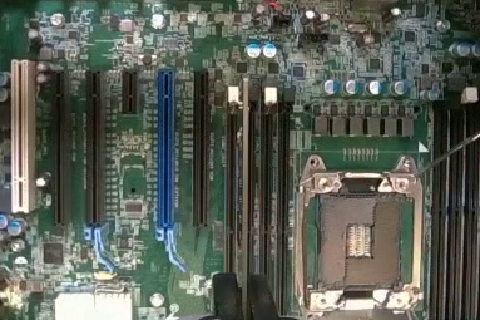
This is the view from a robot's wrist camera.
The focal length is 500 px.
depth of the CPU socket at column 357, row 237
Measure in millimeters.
296 mm
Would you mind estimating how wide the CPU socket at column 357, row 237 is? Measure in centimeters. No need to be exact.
8 cm
